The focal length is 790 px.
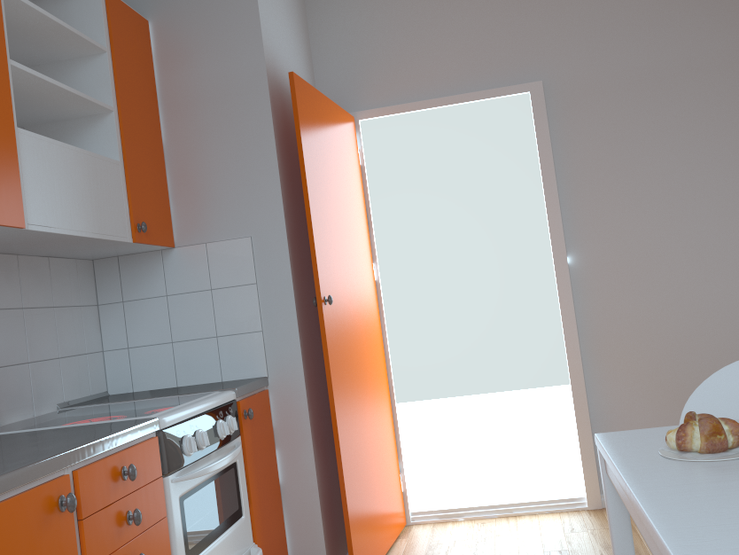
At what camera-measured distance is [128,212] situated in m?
2.79

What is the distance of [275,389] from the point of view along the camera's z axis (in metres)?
3.06

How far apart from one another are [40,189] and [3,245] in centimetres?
29

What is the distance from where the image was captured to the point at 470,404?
15.5m

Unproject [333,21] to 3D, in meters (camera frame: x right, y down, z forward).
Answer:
(-0.18, -1.30, 3.98)

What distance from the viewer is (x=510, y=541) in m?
3.40

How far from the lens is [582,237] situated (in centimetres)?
376

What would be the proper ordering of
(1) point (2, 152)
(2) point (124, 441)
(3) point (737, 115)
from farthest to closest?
(3) point (737, 115) → (1) point (2, 152) → (2) point (124, 441)

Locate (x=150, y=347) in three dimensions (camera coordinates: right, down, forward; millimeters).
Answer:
(-872, 280, 3139)

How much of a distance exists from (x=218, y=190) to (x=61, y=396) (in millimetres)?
964

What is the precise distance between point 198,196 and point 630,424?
2.25m

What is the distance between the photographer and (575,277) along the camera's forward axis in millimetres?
3763

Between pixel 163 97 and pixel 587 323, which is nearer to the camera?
pixel 163 97

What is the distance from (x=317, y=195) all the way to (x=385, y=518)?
145 cm

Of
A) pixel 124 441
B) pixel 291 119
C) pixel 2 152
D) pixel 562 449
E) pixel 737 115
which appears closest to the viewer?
pixel 124 441

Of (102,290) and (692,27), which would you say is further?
(692,27)

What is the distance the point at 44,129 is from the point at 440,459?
8.62 m

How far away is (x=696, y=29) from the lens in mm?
3685

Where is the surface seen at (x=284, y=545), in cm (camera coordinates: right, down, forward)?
(-32, 102, 300)

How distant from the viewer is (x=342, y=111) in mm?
3695

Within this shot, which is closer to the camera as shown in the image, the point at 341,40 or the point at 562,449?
the point at 341,40

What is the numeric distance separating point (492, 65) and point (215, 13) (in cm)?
141

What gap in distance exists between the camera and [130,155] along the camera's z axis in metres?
2.84
